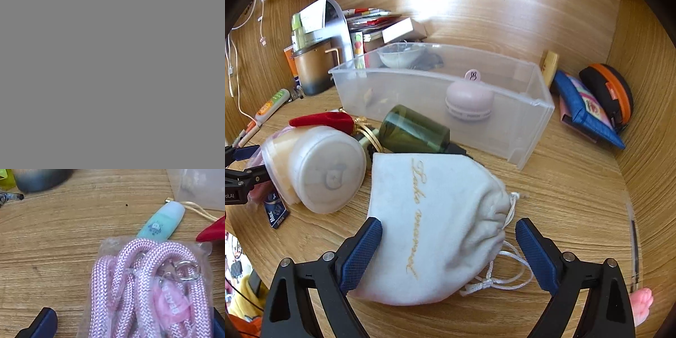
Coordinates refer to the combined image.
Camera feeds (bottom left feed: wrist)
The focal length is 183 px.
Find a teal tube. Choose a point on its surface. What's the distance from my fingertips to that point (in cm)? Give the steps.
Where the fingertips would meet: at (129, 306), depth ≈ 13.1 cm
Teal tube: at (160, 222), depth ≈ 15.7 cm
Ahead = object depth - fingertip depth = 15.7 - 13.1 = 2.6 cm
Right of the fingertips ≈ 2.8 cm
Down from the fingertips ≈ -6.6 cm
Total distance = √(ahead² + right² + down²) = √(2.6² + 2.8² + (-6.6)²) = 7.6 cm
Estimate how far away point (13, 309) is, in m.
0.120
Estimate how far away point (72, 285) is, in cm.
13.5
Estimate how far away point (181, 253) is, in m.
0.123
